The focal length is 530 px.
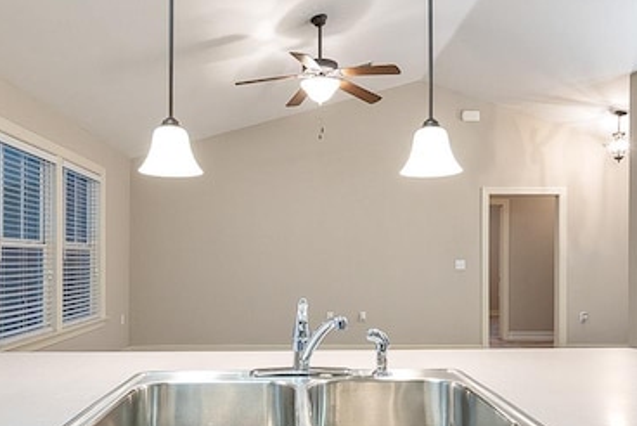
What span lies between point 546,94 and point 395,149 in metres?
1.71

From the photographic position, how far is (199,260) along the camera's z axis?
6.26m

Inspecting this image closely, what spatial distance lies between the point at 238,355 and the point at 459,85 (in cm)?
538

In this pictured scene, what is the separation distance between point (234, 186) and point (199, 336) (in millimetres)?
1820

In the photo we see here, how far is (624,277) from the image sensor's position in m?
6.49

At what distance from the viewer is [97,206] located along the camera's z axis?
532cm

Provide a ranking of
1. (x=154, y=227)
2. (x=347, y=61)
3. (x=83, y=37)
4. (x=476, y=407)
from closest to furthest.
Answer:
1. (x=476, y=407)
2. (x=83, y=37)
3. (x=347, y=61)
4. (x=154, y=227)

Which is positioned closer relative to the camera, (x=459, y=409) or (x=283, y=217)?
(x=459, y=409)

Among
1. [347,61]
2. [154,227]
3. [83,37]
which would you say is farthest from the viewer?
[154,227]

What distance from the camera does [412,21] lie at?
15.2ft

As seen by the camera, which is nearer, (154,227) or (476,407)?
(476,407)

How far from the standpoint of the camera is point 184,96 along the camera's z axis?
4.81m

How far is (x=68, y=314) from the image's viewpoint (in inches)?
183

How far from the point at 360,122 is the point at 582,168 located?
2748 mm

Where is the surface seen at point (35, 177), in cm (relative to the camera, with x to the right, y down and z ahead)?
(-219, -27, 412)

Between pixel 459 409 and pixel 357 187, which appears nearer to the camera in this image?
pixel 459 409

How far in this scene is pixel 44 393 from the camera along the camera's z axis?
1117mm

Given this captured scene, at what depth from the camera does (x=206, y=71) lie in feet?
14.6

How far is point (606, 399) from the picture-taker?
1097mm

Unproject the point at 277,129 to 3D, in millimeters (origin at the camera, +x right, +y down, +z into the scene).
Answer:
(-486, -980, 6402)

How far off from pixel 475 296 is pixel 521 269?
2130mm

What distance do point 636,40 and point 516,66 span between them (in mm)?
1232

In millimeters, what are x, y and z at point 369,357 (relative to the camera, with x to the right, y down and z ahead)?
(154, 441, 1593)
